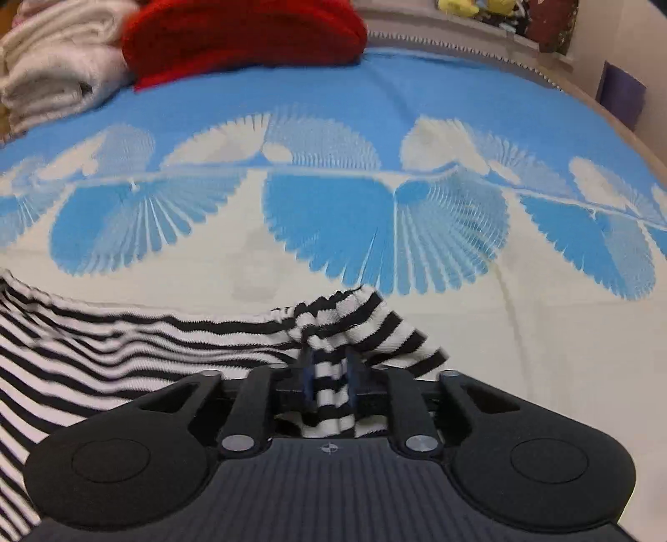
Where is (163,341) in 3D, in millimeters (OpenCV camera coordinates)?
(-97, 36, 161)

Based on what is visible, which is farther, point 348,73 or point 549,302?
point 348,73

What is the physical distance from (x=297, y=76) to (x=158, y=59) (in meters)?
0.35

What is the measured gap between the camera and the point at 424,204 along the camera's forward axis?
0.957 feet

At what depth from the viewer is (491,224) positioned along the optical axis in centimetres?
27.7

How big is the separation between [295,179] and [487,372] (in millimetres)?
255

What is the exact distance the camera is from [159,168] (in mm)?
334

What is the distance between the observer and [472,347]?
0.657 feet

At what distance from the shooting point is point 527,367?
0.19m

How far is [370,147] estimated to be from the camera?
1.171ft

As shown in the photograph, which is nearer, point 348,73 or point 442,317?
point 442,317

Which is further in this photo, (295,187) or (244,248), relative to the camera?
(295,187)

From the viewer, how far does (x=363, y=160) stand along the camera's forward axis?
33.8 cm

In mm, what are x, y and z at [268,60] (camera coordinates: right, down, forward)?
(-141, -497, 573)

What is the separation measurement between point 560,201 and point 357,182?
271mm

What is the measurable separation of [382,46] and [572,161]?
646mm

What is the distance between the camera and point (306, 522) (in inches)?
1.46

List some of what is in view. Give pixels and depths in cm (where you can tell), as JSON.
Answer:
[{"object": "folded red knit", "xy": [241, 37], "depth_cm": 51.0}, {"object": "small black-and-white striped garment", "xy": [138, 346]}]
